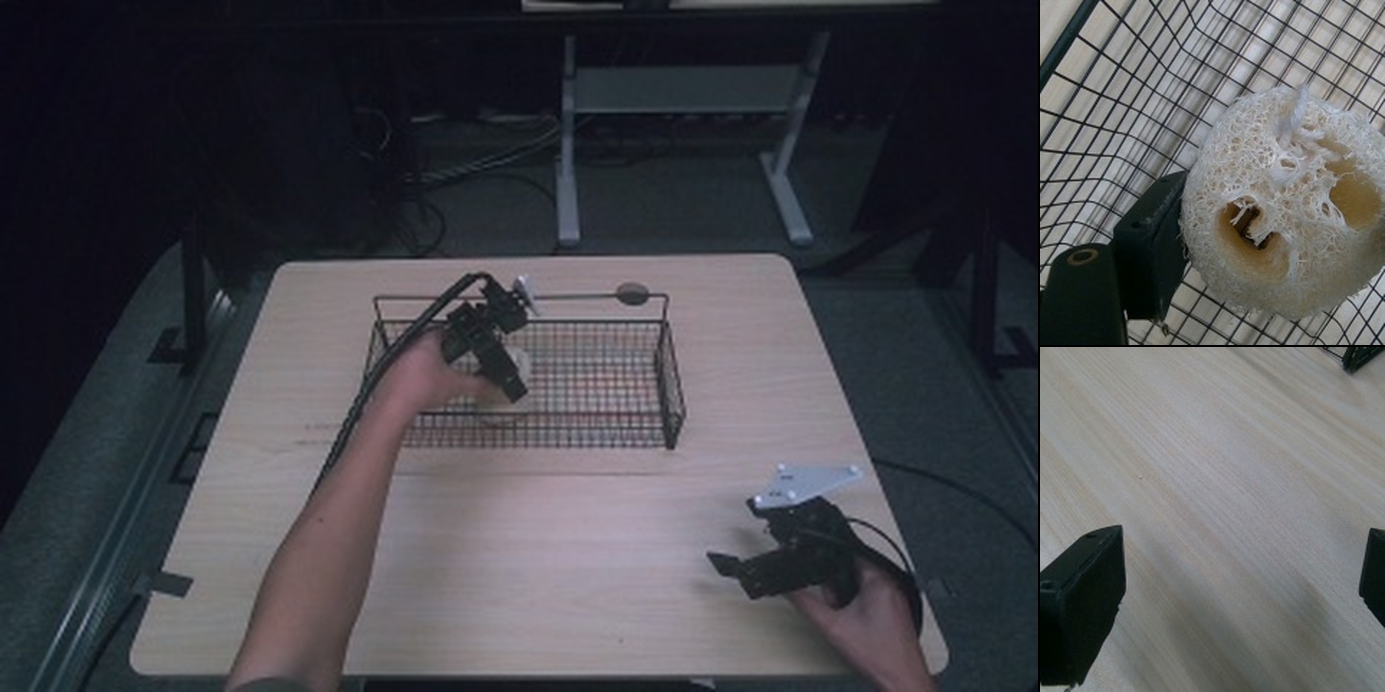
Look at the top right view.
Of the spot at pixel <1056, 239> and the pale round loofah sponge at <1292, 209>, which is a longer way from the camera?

the spot at pixel <1056, 239>

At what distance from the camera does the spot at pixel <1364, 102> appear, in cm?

15cm

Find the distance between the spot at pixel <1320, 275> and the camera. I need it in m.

0.07m

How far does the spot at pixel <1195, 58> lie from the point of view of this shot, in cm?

17cm

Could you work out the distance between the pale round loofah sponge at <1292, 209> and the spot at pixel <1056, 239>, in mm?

152mm

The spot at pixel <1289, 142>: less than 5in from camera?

yes

